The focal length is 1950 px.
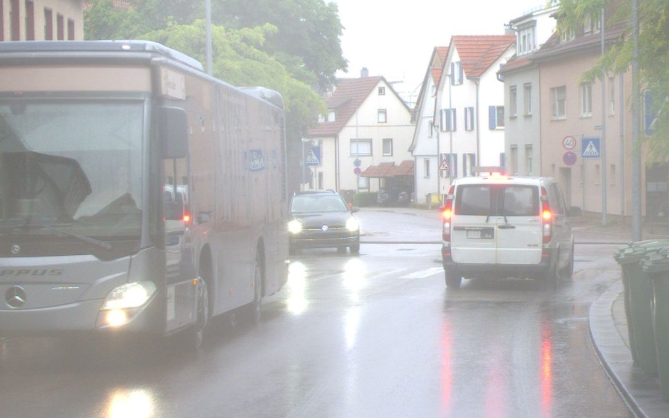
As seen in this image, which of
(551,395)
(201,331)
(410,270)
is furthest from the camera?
(410,270)

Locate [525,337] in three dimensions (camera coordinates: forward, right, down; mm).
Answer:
(31123, 3066, 2041)

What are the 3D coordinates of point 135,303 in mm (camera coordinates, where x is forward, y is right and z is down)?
(17373, -1764, 840)

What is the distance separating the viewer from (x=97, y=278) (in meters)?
17.3

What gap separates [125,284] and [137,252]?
301 mm

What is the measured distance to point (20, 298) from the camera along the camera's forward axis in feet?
56.9

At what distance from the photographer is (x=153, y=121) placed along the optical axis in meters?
17.6

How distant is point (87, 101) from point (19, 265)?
1575 millimetres

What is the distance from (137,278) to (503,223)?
14568 mm

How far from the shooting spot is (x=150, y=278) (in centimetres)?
1731

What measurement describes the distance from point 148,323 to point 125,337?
235 mm

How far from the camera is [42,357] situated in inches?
680

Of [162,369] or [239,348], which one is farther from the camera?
[239,348]

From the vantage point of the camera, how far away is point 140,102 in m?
17.4

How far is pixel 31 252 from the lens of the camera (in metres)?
17.3

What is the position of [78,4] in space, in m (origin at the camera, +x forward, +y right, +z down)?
(46.05, -6.01, -4.78)

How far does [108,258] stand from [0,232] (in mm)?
1033

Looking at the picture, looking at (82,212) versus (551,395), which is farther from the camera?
(551,395)

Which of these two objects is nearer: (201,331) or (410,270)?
(201,331)

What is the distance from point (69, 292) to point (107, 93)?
5.93 ft

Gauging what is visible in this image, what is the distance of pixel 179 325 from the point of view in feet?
57.1

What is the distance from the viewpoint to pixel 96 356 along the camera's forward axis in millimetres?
17239

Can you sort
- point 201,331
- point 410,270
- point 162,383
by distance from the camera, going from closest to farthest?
point 162,383, point 201,331, point 410,270
